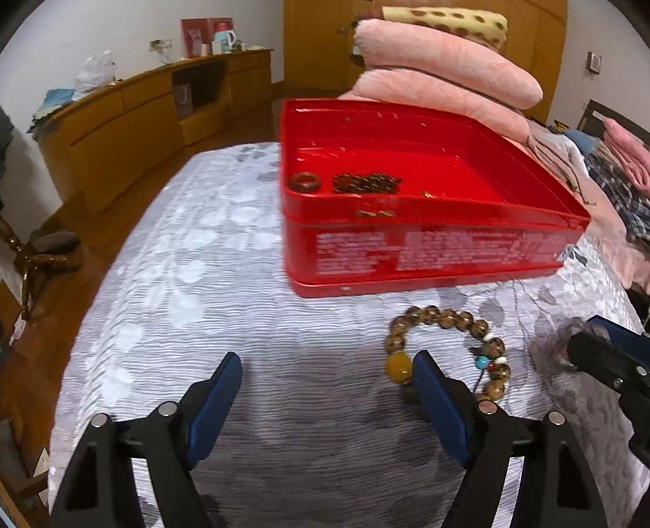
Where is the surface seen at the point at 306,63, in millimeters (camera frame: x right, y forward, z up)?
(-264, 2919, 2798)

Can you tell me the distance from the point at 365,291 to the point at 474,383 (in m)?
0.084

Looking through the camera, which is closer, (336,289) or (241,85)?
(336,289)

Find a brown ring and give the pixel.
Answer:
(307,182)

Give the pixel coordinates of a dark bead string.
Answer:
(366,183)

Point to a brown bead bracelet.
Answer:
(448, 321)

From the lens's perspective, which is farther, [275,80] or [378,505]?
[275,80]

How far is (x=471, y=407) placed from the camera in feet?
0.223

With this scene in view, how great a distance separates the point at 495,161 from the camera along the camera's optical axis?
257 mm

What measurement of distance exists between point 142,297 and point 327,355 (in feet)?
0.424

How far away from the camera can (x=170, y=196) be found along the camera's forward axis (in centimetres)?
23.3

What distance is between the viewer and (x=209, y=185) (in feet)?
0.804

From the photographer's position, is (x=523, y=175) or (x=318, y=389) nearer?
(x=318, y=389)

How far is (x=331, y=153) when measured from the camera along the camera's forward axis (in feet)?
0.988

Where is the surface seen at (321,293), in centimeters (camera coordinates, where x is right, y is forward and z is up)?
(-0.2, 15.3, -1.7)

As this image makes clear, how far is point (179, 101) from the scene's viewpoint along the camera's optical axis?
1.298 metres

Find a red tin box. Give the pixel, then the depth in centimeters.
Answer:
(431, 248), 13.5 centimeters

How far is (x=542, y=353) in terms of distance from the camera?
0.416 feet

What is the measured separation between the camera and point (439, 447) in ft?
0.311

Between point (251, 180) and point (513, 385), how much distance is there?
27.5cm

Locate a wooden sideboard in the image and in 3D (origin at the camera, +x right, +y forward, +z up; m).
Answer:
(146, 114), at (-0.990, 1.057, 0.858)

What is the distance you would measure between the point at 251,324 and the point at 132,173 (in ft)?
5.014
